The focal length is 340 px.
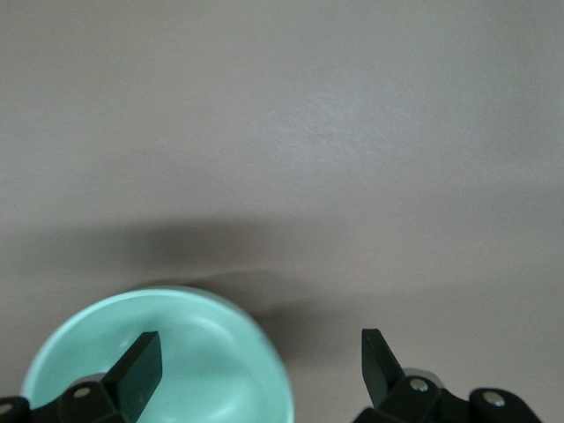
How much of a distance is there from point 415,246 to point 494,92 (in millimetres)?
108

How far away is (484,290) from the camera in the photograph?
0.22 meters

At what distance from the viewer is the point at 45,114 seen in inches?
7.75

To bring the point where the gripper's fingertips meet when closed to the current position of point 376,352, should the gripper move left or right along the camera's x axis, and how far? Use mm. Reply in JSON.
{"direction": "right", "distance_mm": 45}

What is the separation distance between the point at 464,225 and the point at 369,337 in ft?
0.39

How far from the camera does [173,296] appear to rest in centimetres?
19.1

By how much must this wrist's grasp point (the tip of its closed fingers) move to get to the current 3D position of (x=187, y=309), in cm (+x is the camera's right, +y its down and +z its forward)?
(-4.5, -0.4, 3.2)

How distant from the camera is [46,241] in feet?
0.67

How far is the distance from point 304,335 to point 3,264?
0.19 m

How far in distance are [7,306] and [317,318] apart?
0.19m

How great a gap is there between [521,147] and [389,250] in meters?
0.11

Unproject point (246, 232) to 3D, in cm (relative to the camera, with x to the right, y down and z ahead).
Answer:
(-2.3, 1.2, 20.9)

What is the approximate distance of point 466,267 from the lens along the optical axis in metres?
0.22

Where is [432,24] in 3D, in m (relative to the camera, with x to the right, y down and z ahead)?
(0.090, -0.114, 0.204)

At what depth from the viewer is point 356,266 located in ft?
0.70

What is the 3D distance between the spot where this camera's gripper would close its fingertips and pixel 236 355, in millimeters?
47

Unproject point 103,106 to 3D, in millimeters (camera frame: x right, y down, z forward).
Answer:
(-106, -63, 198)

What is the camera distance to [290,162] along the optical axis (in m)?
0.21

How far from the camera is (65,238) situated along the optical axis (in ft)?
0.67

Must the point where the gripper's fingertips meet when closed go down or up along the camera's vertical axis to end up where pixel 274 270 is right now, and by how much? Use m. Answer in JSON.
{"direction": "up", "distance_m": 0.024}

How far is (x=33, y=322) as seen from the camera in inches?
8.14

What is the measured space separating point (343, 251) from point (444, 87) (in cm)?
11.9
